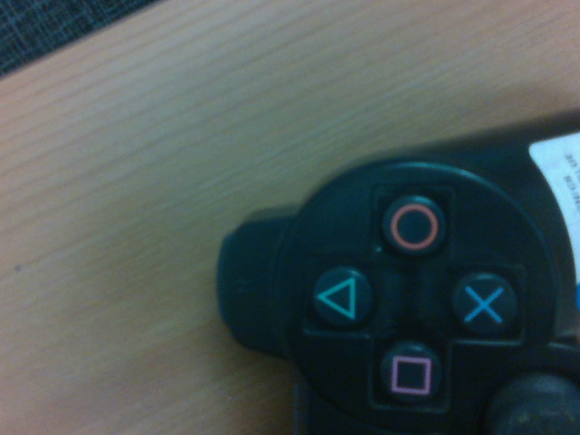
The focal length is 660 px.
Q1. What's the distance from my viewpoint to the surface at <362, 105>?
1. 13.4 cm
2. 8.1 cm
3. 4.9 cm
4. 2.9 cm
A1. 1

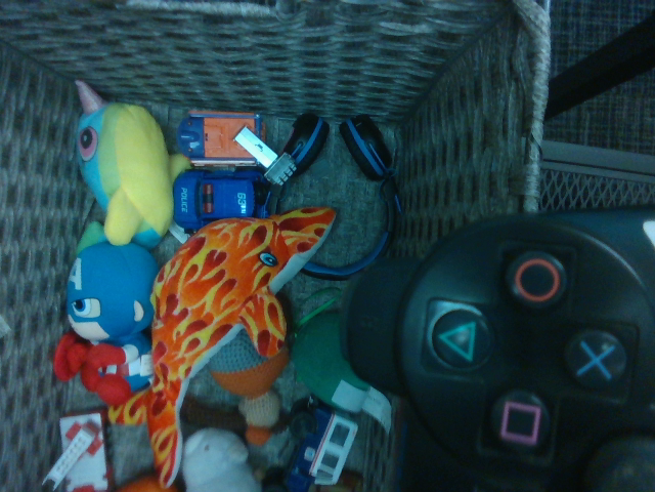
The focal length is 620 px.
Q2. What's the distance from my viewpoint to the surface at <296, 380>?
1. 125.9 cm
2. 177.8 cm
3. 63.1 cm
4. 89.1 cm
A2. 3

